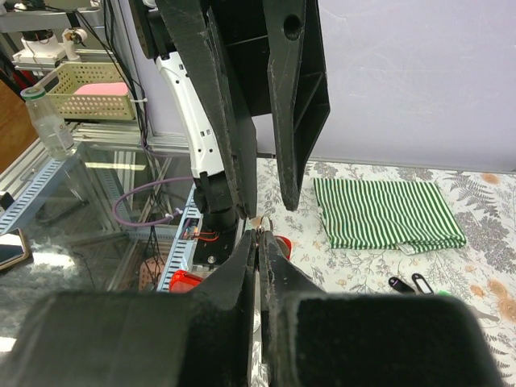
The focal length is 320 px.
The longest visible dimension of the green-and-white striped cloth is twenty-seven centimetres.
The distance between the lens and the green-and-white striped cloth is sixty-five centimetres.
